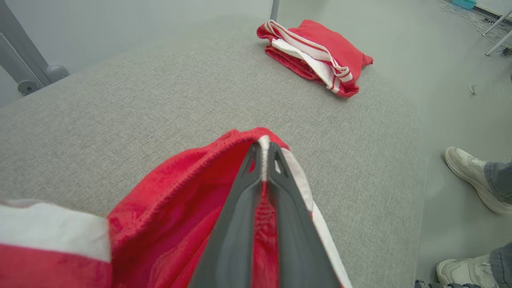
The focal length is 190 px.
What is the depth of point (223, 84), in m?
0.27
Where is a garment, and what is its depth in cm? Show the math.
Pixel: (308, 47)
Endpoints: (262, 24), (359, 75)
Apparent size = √((359 - 262)² + (75 - 24)²) = 110 px
Real size ≈ 18.1 cm
Depth = focal length × real size / apparent size = 190 × 18.1 / 110 = 31.3 cm
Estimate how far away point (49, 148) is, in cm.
17.6
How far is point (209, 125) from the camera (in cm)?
21.8
